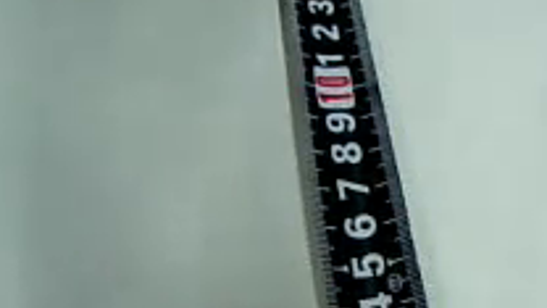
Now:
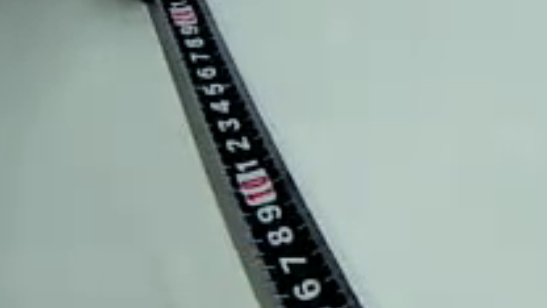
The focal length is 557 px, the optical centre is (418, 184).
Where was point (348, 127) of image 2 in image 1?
[480, 92]
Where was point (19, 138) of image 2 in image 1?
[91, 26]
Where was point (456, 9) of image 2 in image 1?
out of view
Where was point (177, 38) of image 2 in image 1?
out of view
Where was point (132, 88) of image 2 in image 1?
out of view
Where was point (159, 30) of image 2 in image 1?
out of view
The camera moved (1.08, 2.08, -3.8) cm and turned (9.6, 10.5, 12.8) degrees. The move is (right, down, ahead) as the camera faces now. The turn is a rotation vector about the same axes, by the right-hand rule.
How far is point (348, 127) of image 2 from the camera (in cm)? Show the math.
Match in image 1: (480, 92)
Lens distortion: small
Without the rotation = (480, 92) rotated by (-9.6, -10.5, -12.8) degrees = (367, 186)
Disparity in y = 186 - 127 = 59 px
Pixels from centre = 186 - 184 = 2 px
Depth = (focal length * move down - pixels from centre * move ahead) / disparity = (557 * 2.08 - 2 * (-3.8)) / 59 = (1158.56 - (-7.6)) / 59 = 1166.16 / 59 = 19.8 cm
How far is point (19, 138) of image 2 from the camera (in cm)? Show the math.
Match in image 1: (91, 26)
Lens distortion: too large to triangulate
Depth: about 19.7 cm
